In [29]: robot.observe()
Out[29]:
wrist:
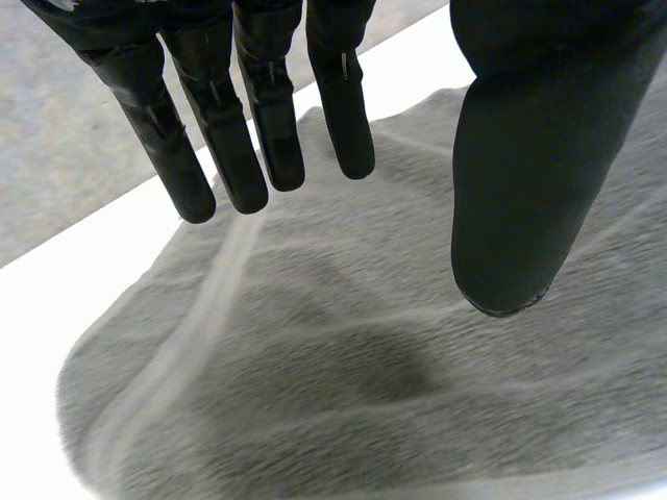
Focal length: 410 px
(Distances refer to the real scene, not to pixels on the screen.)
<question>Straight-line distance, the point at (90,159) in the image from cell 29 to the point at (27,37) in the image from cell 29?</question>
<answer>Approximately 0.161 m</answer>
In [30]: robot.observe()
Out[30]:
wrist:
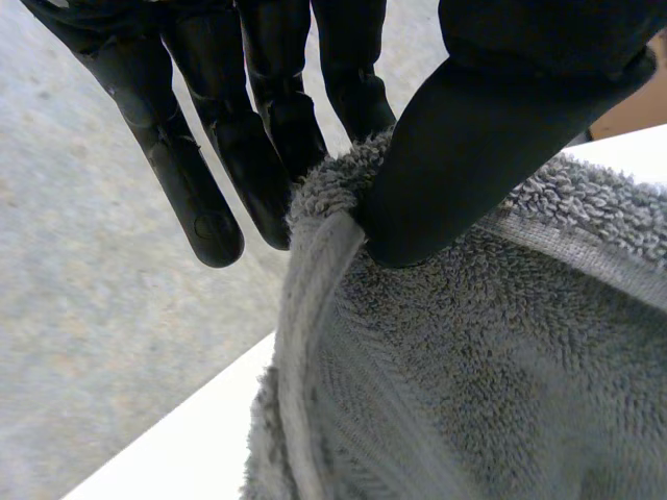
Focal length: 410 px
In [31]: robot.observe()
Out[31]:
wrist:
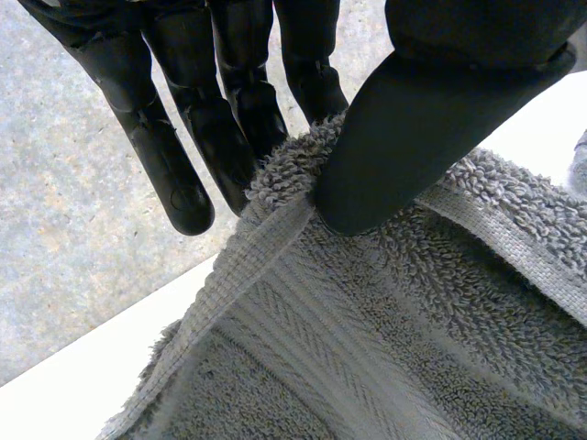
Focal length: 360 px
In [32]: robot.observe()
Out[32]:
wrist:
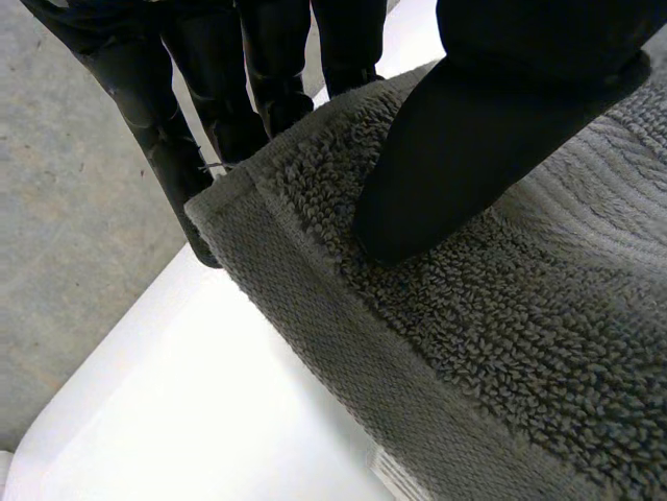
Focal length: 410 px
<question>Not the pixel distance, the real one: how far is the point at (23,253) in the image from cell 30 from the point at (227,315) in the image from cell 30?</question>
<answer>Approximately 0.301 m</answer>
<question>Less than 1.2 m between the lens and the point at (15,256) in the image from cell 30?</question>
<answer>Yes</answer>
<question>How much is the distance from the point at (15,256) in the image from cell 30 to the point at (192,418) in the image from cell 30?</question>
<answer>Approximately 0.329 m</answer>
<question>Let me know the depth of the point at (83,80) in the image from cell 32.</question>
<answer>Approximately 0.465 m</answer>
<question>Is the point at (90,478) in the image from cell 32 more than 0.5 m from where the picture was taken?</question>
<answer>No</answer>
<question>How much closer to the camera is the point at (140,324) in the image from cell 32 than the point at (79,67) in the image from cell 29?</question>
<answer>0.082 m</answer>
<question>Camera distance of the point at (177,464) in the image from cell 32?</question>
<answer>Approximately 0.261 m</answer>
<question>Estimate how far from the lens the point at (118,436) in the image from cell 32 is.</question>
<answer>Approximately 0.334 m</answer>
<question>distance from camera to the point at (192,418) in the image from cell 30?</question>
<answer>Approximately 0.589 m</answer>
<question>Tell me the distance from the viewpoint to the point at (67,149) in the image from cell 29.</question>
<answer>Approximately 0.569 m</answer>
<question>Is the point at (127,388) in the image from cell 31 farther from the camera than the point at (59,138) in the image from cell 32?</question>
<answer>No</answer>
